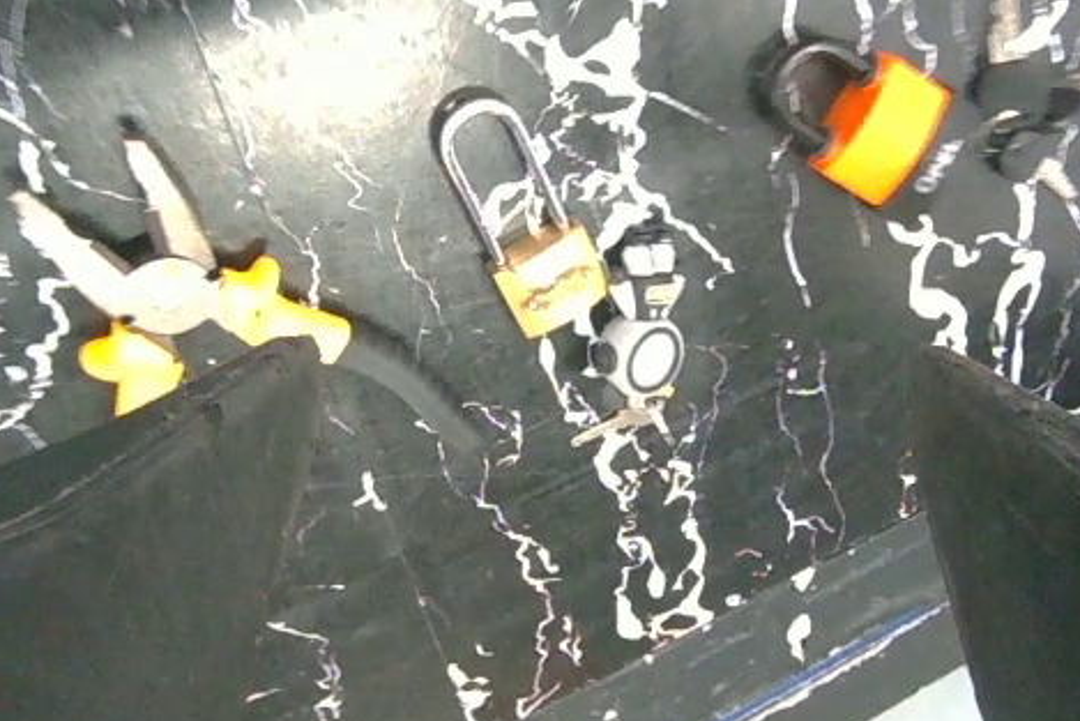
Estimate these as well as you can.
required jaw opening for the padlock @ <551, 275> = 26 millimetres
distance from camera to the padlock @ <551, 275> = 298 millimetres
